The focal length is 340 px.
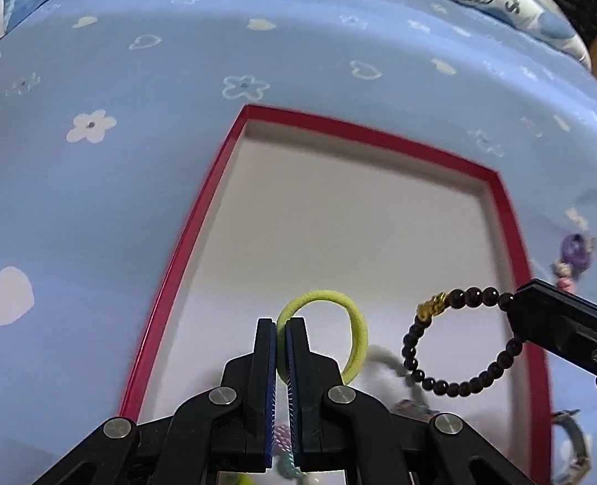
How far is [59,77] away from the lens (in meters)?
0.257

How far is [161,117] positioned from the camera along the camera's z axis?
0.243 m

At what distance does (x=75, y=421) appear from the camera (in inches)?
4.78

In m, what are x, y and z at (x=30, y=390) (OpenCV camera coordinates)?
(-0.135, 0.076, 0.121)

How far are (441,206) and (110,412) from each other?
252 millimetres

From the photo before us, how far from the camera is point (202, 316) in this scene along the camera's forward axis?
6.58 inches

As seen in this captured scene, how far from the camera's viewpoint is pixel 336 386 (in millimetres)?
82

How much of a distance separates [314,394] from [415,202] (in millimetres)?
192

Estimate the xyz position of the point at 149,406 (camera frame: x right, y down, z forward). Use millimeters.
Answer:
(-67, 75, 132)

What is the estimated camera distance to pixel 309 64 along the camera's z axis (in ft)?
1.050

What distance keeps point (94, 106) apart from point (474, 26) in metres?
0.765

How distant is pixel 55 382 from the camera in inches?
5.07

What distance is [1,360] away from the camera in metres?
0.123

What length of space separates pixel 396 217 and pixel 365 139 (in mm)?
65

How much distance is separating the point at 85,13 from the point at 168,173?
0.384 meters

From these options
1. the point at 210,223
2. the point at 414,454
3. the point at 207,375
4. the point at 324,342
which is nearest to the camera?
the point at 414,454

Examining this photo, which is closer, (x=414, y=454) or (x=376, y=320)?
(x=414, y=454)

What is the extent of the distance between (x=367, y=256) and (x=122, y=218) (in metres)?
0.153

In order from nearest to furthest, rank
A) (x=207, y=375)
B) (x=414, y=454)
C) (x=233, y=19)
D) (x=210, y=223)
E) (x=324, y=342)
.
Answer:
(x=414, y=454), (x=207, y=375), (x=324, y=342), (x=210, y=223), (x=233, y=19)

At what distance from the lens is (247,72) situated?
29.3 cm

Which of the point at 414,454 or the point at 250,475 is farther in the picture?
the point at 250,475

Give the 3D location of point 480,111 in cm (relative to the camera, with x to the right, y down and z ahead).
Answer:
(21.8, -15.5, 34.4)
